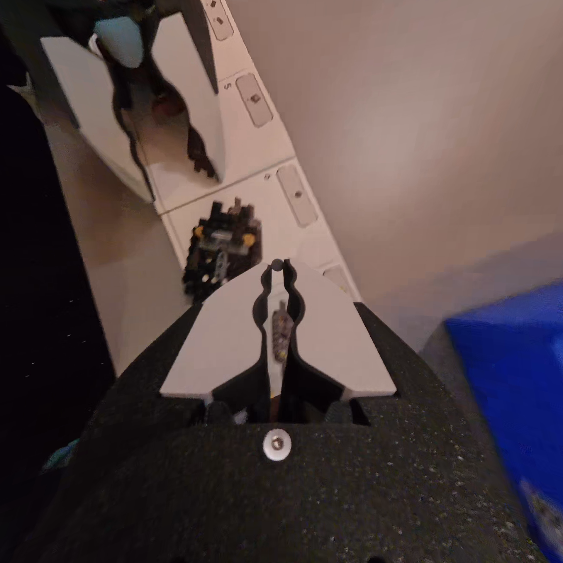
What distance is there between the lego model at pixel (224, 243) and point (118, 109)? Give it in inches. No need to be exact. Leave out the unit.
4
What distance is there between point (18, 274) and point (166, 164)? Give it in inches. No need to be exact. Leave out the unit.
6
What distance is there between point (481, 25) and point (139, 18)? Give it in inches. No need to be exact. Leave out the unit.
11
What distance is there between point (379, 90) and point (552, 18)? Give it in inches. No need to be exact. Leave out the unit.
6
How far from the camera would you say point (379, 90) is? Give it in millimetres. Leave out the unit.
204
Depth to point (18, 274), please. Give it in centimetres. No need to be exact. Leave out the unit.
20
